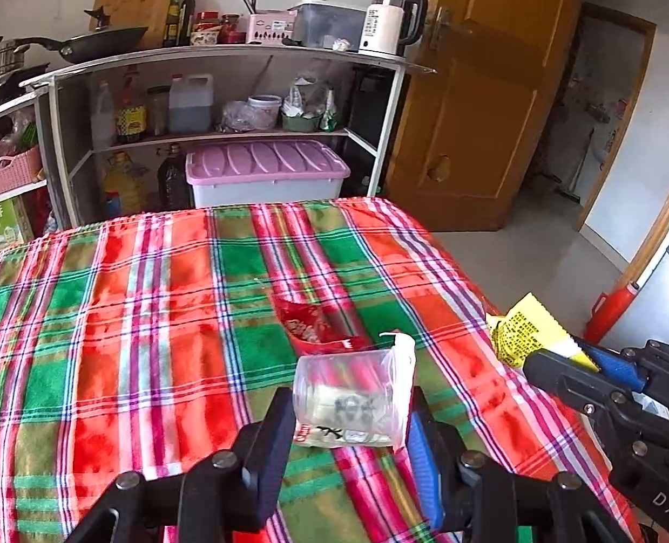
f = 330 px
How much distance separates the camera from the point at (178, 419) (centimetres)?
18.3

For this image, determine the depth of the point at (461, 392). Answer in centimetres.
23.1

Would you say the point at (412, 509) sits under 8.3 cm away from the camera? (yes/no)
no

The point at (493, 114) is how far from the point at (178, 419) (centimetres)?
146.8

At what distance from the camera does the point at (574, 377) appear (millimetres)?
106

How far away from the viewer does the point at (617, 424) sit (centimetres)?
7.7

